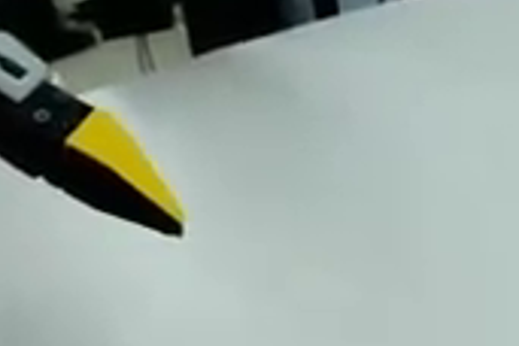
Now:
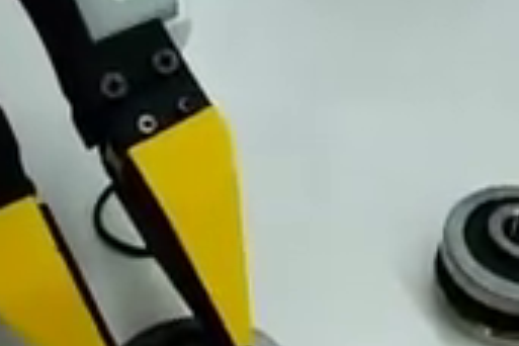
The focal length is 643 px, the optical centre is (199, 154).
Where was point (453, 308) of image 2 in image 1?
out of view
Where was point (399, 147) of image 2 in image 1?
out of view
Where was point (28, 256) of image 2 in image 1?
out of view
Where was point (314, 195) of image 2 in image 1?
out of view
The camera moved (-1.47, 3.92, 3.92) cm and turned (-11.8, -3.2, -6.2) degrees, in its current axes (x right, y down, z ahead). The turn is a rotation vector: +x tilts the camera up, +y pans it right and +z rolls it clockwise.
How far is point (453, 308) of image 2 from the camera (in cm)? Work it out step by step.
Same point in image 1: out of view, so can't triangulate
Depth by eye ≈ 14.4 cm
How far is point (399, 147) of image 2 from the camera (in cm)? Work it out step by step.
Same point in image 1: out of view, so can't triangulate
Depth by eye ≈ 20.7 cm
